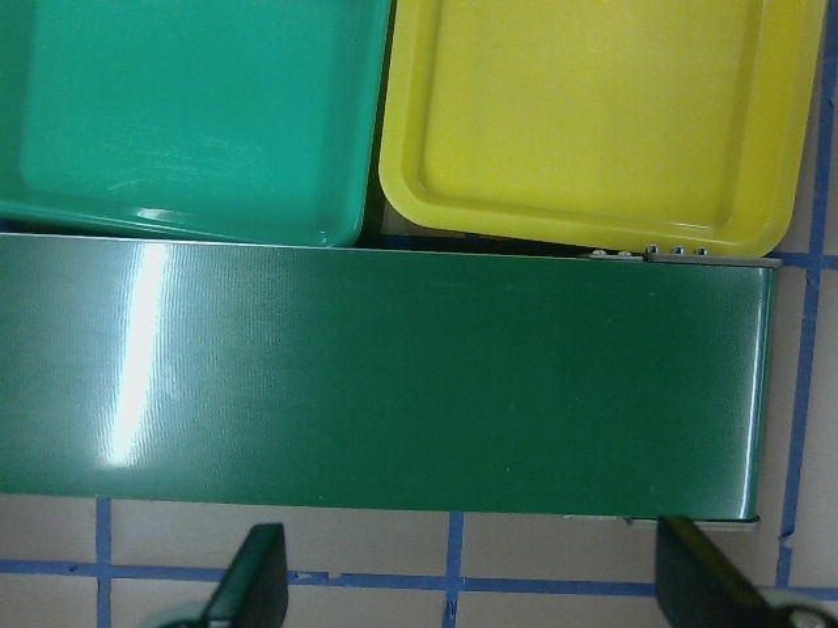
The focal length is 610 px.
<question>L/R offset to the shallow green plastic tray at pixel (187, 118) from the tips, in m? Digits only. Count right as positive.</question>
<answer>-0.166</answer>
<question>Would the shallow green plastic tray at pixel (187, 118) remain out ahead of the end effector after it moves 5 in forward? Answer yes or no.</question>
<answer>yes</answer>
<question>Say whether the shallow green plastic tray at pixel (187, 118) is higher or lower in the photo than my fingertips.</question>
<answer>higher</answer>
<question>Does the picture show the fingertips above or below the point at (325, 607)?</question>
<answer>above</answer>
